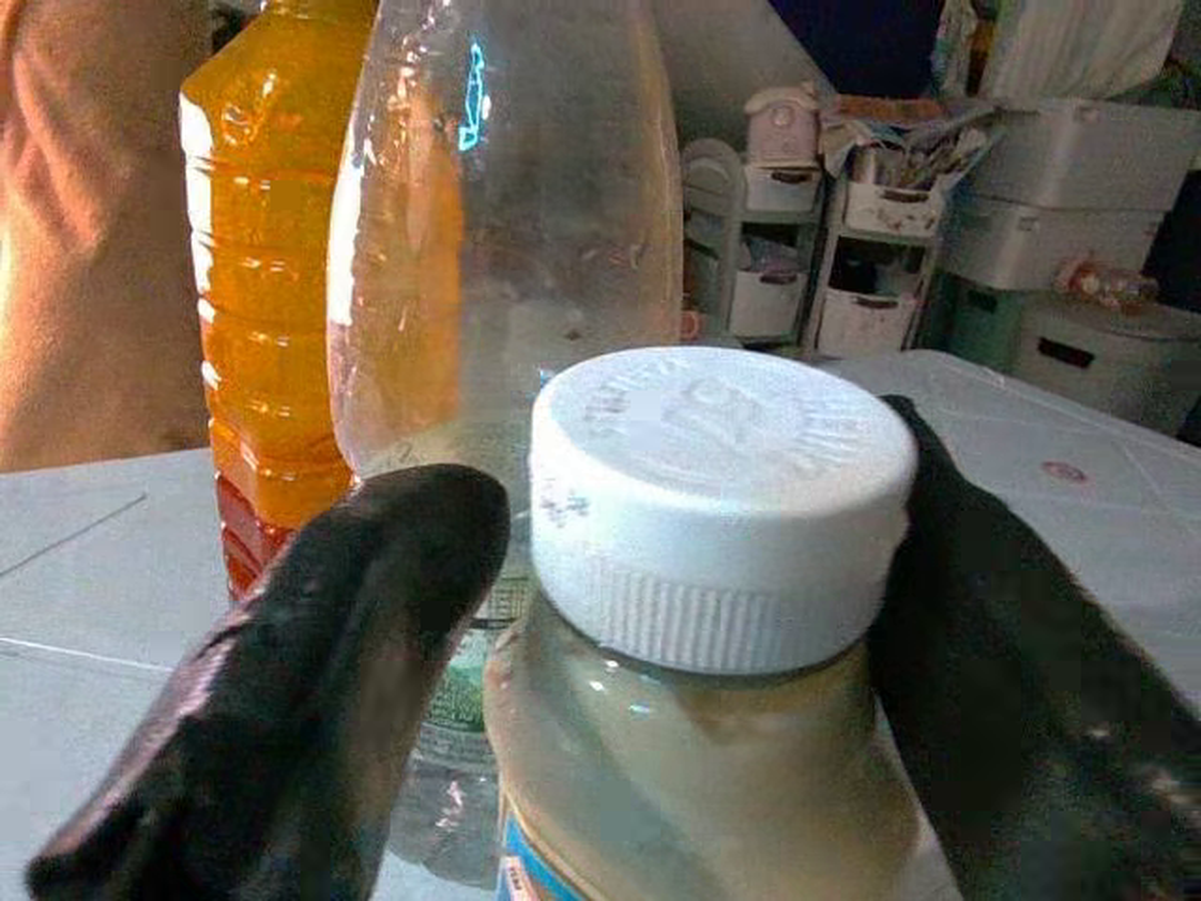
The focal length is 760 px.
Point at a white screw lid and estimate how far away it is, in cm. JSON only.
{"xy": [719, 520], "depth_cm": 6.0}
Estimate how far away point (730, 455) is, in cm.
6.8
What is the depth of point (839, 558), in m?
0.063
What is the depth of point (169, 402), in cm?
61.8
